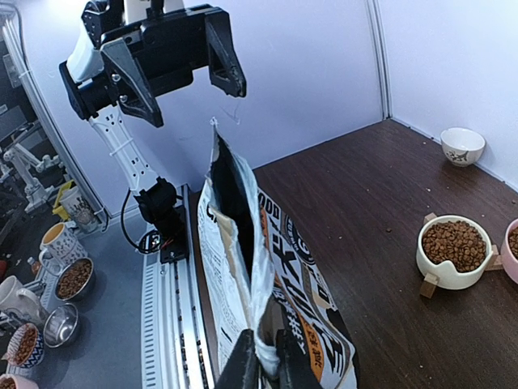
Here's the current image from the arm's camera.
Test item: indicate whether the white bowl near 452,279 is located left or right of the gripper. Confirmed: right.
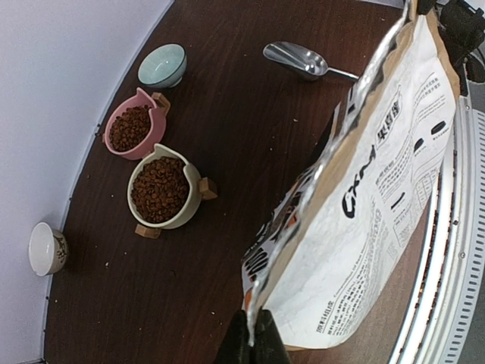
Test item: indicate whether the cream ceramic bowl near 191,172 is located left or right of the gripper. Confirmed: left.
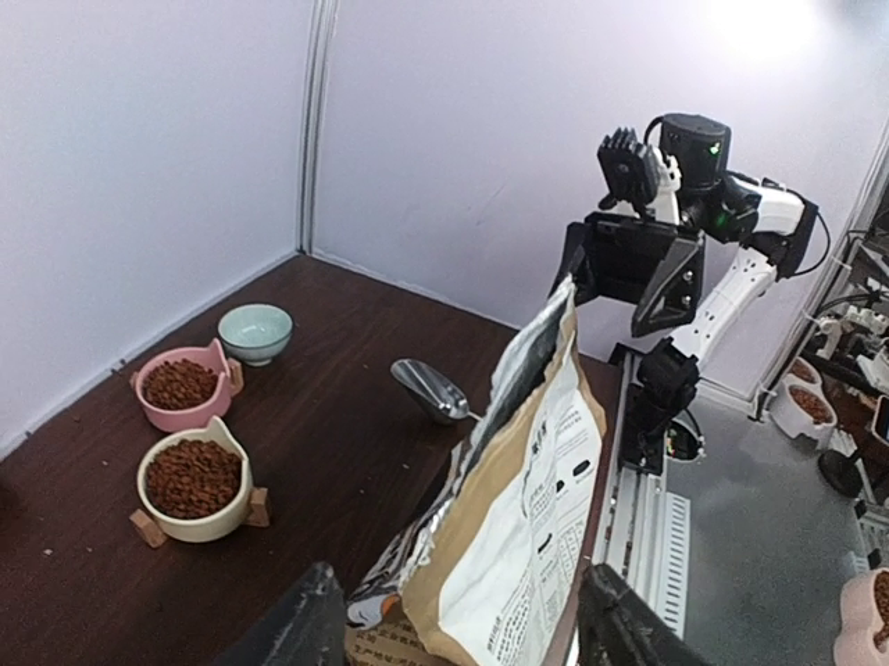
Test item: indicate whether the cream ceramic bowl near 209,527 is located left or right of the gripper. Confirmed: left.
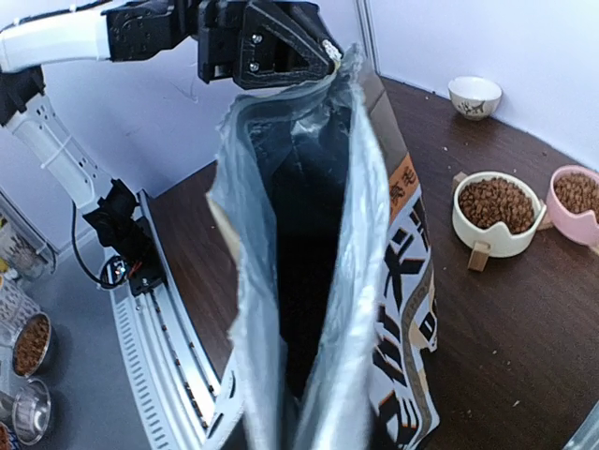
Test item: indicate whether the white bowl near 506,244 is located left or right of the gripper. Confirmed: right.
